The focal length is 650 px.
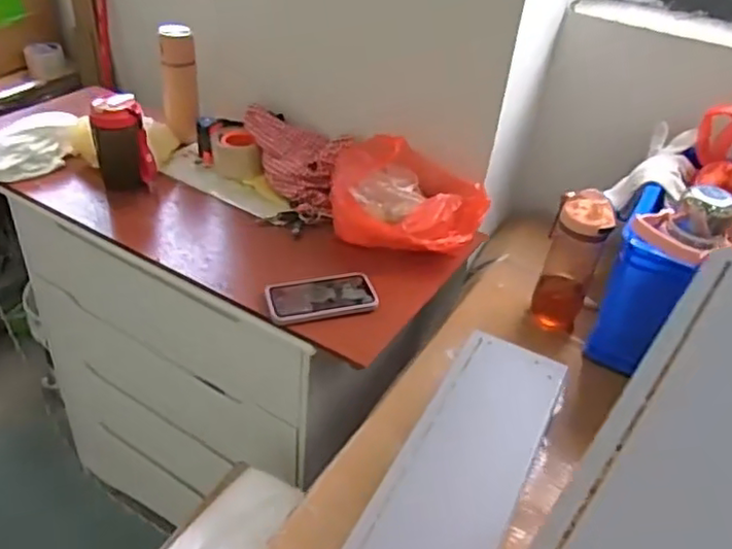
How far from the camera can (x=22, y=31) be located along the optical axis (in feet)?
5.52

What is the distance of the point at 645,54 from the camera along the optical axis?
3.607ft

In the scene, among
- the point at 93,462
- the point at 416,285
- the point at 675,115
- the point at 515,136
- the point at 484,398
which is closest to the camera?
the point at 484,398

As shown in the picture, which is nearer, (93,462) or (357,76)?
(357,76)

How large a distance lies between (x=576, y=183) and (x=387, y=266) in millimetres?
447

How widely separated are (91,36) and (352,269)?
112.7 cm

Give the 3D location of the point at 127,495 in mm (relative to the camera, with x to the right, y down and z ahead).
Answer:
(-570, 529, 1557)

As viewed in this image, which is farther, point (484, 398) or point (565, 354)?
point (565, 354)

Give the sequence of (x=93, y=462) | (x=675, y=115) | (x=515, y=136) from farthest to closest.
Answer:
(x=93, y=462) > (x=515, y=136) > (x=675, y=115)

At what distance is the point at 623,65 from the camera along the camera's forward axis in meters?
1.12

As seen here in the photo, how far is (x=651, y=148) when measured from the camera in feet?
3.62

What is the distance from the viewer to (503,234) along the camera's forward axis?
1.27 meters

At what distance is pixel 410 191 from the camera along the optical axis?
109.9 cm

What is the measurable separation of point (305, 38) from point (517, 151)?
0.45m

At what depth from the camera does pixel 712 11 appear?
108.1 cm

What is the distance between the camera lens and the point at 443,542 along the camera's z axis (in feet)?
2.05

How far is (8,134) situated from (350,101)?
2.144 ft

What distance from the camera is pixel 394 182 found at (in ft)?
3.58

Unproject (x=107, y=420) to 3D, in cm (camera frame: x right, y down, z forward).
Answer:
(-58.6, 33.2, 148.0)

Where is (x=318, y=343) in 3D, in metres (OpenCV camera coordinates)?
(-0.064, 0.093, 0.879)

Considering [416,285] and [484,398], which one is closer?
[484,398]

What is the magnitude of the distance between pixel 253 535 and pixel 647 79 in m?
0.97

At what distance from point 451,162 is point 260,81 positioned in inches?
16.76
